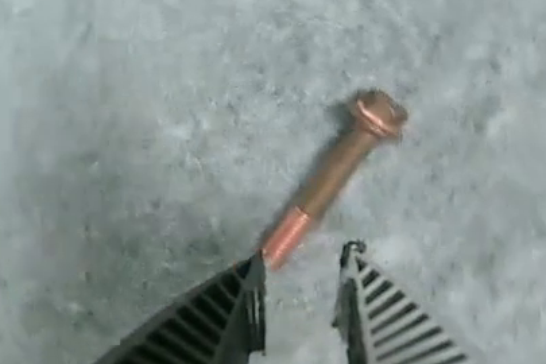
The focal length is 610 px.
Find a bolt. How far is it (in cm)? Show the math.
Position in the image: (333, 174)
Opposite edges: (258, 244), (393, 98)
Size in the image = √((393 − 258)² + (244 − 98)²) = 199 px
True size ≈ 7.0 cm
Depth = focal length × true size / size in the image = 610 × 7.0 / 199 = 21.5 cm
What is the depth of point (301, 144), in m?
0.209
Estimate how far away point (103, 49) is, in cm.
23.7
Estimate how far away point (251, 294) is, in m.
0.119
